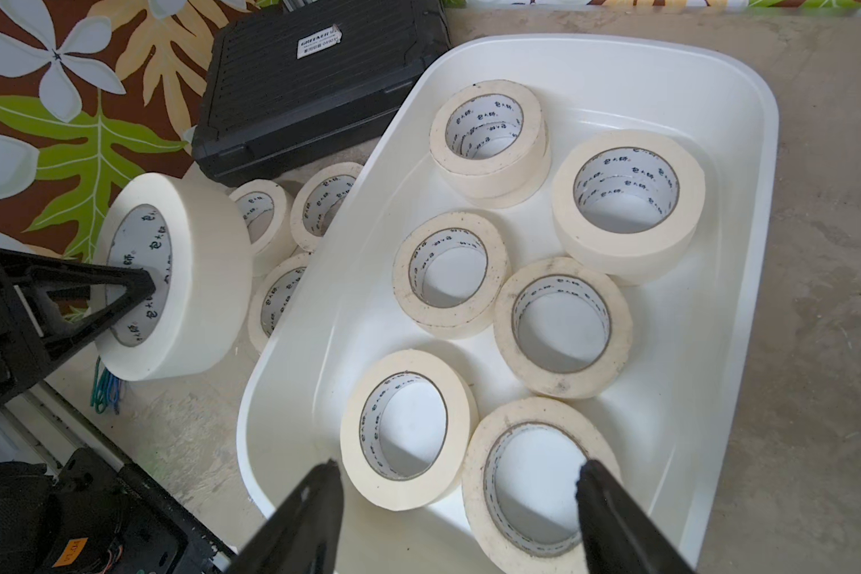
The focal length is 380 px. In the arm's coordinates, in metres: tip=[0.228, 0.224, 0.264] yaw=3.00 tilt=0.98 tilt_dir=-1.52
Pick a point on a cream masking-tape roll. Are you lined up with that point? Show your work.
Cream masking-tape roll: at (174, 230)
Where the gripper would land if lowered vertically: (538, 487)
Offset right in the picture ≈ -0.174 m
Offset up in the picture ≈ 0.118 m
Picture right, in the arm's axes = (cos(yaw), sin(yaw)) = (cos(3.00), sin(3.00)) = (-0.990, 0.141)
Picture up, in the arm's axes = (-sin(yaw), cos(yaw)) = (-0.141, -0.990)
Move = offset right · picture right + offset up · picture up = -0.174 · (-0.990, 0.141) + 0.118 · (-0.141, -0.990) = (0.156, -0.141) m
New position = tip + move = (0.228, 0.224) + (0.156, -0.141) = (0.384, 0.083) m
Distance to move = √(0.156² + (-0.141)²) = 0.210 m
Lined up (within 0.02 m)? 0.210 ≥ 0.02, so no
